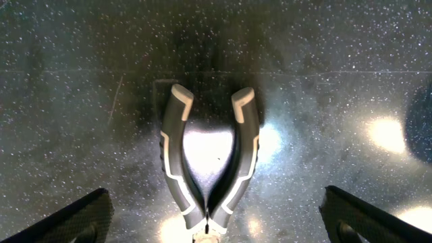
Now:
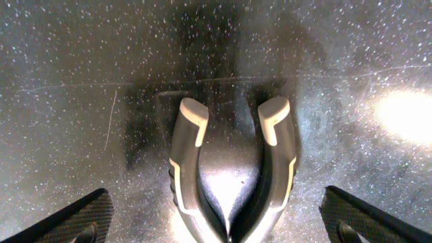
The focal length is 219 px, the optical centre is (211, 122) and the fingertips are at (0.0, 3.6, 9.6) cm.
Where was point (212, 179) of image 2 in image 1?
[193, 155]
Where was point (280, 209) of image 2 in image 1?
[247, 178]
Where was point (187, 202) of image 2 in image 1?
[173, 169]
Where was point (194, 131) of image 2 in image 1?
[181, 108]
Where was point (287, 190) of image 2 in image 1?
[252, 161]
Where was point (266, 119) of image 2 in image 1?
[236, 102]
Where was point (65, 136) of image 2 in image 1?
[76, 111]
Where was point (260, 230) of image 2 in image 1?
[231, 196]
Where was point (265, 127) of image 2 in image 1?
[235, 109]
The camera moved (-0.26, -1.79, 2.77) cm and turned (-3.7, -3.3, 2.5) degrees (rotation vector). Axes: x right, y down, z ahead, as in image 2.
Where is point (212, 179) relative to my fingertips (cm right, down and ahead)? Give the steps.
In image 1: (193, 155)
Lens distortion: small
With the camera's turn undone = (193, 155) rotated by (3.7, 3.3, -2.5) degrees = (207, 141)
Parallax in y = 141 - 179 = -38 px
Pixels from centre = 141 - 122 = 19 px
Depth = (focal length * move down - pixels from centre * move ahead) / parallax = (219 * (-1.79) - 19 * 2.77) / (-38) = (-392.01 - 52.63) / (-38) = -444.64 / (-38) = 11.7 cm
Right of the camera = (x - centre x) * depth / focal length = (212 - 211) * 11.7 / 219 = 0.1 cm
Down from the camera = (y - centre y) * depth / focal length = (179 - 122) * 11.7 / 219 = 3.0 cm
Offset = (right, down, depth) - fingertips = (0.1, 3.0, 11.7) - (0.0, 3.6, 9.6) = (0.1, -0.6, 2.1) cm
Between the fingers? no
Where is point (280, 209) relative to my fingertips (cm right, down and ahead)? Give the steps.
In image 1: (247, 178)
Lens distortion: small
With the camera's turn undone = (247, 178) rotated by (3.7, 3.3, -2.5) degrees = (262, 162)
Parallax in y = 162 - 209 = -47 px
Pixels from centre = 162 - 122 = 40 px
Depth = (focal length * move down - pixels from centre * move ahead) / parallax = (219 * (-1.79) - 40 * 2.77) / (-47) = (-392.01 - 110.8) / (-47) = -502.81 / (-47) = 10.7 cm
Right of the camera = (x - centre x) * depth / focal length = (280 - 211) * 10.7 / 219 = 3.4 cm
Down from the camera = (y - centre y) * depth / focal length = (209 - 122) * 10.7 / 219 = 4.3 cm
Offset = (right, down, depth) - fingertips = (3.4, 4.3, 10.7) - (0.0, 3.6, 9.6) = (3.4, 0.7, 1.1) cm
Between the fingers? maybe
